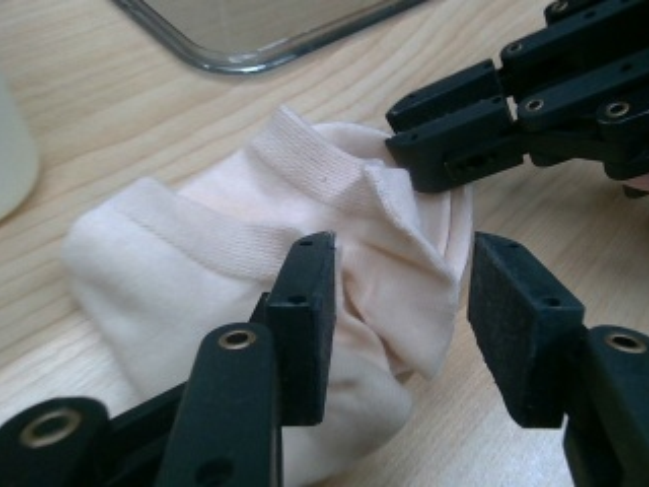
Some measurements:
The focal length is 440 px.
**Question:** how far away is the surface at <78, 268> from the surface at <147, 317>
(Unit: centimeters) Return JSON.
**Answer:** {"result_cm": 2.0}

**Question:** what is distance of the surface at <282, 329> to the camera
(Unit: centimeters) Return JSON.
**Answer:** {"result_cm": 7.0}

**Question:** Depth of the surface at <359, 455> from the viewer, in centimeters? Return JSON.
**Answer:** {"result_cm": 9.3}

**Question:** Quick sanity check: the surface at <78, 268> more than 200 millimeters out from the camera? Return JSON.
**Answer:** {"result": false}

